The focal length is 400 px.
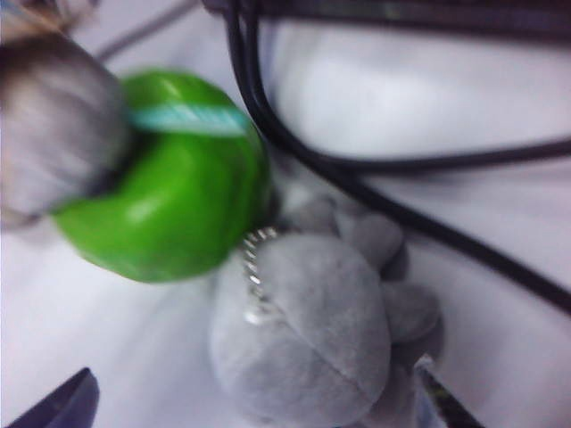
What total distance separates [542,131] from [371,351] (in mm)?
108

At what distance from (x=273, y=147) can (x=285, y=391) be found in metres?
0.114

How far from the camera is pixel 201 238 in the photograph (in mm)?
130

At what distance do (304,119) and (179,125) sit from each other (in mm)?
85

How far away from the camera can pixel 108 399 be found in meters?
0.085

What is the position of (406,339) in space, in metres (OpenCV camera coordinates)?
(0.039, 0.043, 0.138)

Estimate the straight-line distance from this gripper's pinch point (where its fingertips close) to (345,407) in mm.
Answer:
33

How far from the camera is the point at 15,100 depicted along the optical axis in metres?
0.089

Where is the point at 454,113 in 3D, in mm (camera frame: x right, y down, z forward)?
(67, -41, 167)

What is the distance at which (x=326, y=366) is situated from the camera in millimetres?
108

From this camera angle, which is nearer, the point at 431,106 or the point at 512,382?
the point at 512,382

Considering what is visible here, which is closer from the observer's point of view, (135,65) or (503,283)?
(503,283)

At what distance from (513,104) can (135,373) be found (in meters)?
0.196

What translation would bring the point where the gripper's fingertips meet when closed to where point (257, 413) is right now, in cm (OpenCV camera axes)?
(-0.1, 2.1, 2.2)

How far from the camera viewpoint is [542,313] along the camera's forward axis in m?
0.136

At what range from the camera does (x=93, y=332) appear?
0.198 m

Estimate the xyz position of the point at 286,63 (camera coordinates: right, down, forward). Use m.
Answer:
(-0.002, -0.075, 0.204)

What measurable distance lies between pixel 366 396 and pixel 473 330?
53 millimetres

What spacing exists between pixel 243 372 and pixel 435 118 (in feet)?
0.411

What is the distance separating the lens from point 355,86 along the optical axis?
0.187m

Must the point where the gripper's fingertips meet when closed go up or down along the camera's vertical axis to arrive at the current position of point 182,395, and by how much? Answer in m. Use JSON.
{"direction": "down", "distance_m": 0.040}

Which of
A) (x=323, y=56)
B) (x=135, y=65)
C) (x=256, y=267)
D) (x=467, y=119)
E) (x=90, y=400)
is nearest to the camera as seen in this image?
(x=90, y=400)

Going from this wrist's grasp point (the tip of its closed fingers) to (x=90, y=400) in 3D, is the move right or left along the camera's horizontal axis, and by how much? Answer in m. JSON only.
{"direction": "left", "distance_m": 0.032}

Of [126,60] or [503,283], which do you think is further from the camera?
[126,60]

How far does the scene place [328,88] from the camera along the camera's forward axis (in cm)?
19.1

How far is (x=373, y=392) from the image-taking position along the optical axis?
0.114m

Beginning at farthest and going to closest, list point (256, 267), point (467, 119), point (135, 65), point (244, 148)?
point (135, 65), point (467, 119), point (244, 148), point (256, 267)
